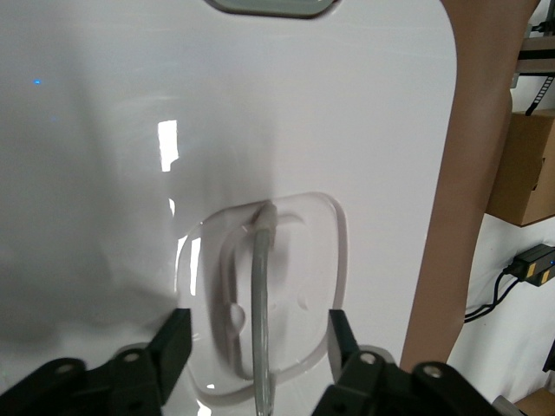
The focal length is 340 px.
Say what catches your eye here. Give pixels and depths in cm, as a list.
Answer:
- cardboard box [524,165]: 50.1 cm
- raised handle bar [261,304]: 14.9 cm

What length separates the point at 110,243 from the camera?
0.13m

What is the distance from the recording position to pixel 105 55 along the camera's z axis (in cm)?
11.0

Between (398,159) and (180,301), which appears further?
(398,159)

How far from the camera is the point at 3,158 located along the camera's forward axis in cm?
10.7

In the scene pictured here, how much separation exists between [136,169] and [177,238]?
0.03 meters

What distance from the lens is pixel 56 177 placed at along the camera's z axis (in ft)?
0.38

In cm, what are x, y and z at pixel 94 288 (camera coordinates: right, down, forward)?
(-7.5, 3.1, 13.4)

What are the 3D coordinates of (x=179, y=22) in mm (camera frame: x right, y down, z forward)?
(-35, -66, 117)

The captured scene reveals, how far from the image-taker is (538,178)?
19.50 inches

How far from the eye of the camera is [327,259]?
19.7 cm

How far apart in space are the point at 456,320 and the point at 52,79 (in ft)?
2.29

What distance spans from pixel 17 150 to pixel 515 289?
0.89m

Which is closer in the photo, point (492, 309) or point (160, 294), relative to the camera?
point (160, 294)

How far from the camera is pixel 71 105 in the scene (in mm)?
111

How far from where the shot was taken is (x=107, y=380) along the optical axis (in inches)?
4.14

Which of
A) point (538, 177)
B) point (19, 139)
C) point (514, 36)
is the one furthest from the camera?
point (538, 177)

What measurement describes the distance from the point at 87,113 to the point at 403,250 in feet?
0.62
